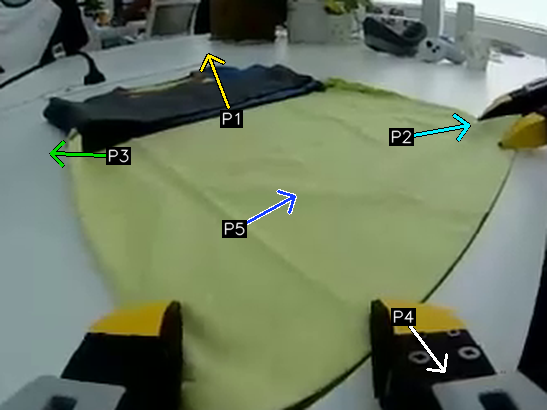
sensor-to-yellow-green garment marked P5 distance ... 19.9 centimeters.
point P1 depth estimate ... 68.9 centimeters.
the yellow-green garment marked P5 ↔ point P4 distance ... 14.0 centimeters.
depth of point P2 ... 30.4 centimeters.
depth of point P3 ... 25.2 centimeters.
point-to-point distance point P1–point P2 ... 57.0 centimeters.
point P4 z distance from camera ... 7.0 centimeters.
